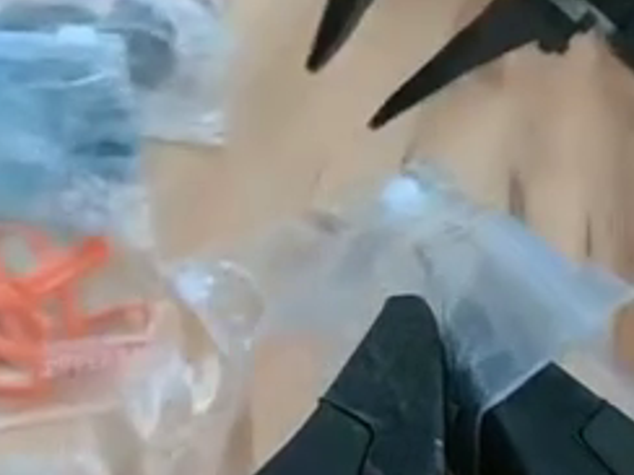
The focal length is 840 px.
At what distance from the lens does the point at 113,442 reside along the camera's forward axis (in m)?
0.29

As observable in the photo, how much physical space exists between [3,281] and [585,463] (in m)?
0.28

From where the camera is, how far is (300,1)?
0.53m

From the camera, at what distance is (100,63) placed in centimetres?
34.6

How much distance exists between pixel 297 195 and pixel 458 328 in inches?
12.25

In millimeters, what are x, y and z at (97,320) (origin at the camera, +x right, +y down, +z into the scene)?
(-81, 30, 320)

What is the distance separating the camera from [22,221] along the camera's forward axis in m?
0.33

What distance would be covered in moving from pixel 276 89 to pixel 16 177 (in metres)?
0.17

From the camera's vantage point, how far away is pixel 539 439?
0.223 ft

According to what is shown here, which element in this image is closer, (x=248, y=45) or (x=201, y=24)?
(x=201, y=24)

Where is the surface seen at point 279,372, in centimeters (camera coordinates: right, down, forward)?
(-1.4, 5.1, 32.8)

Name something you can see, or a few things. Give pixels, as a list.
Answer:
- clear bag [487, 279]

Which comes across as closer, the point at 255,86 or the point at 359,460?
the point at 359,460

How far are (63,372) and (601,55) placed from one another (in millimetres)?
463

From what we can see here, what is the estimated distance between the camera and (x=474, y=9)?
598 millimetres

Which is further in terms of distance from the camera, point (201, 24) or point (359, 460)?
point (201, 24)

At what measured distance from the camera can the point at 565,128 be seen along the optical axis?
0.52m

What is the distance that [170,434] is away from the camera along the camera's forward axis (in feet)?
0.97
